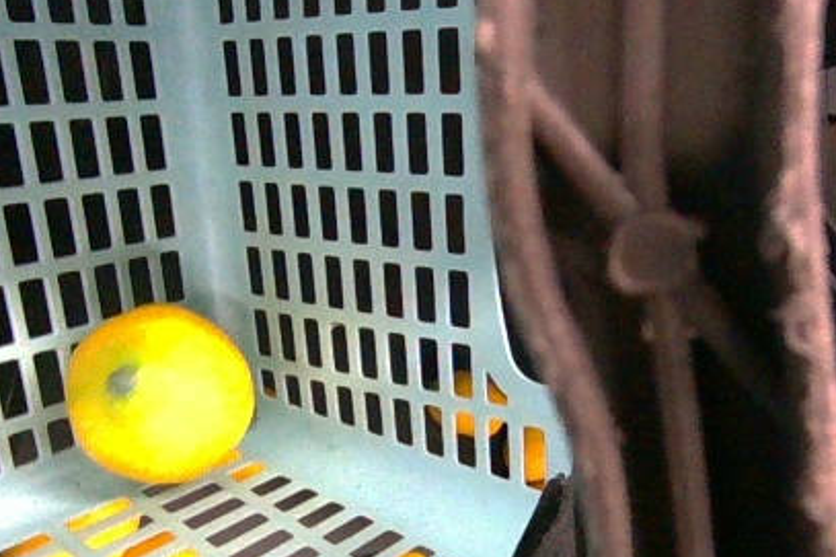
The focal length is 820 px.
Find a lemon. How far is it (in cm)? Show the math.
Location: (159, 391)
Edge pixels: (127, 313), (191, 480)
Size in the image = sqrt((191 - 127)^2 + (480 - 313)^2) = 179 px
Actual size ≈ 6.7 cm
Depth = focal length * actual size / size in the image = 820 * 6.7 / 179 = 30.7 cm
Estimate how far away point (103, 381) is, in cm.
28.7
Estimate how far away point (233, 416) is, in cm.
31.7
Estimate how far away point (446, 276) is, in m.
0.286
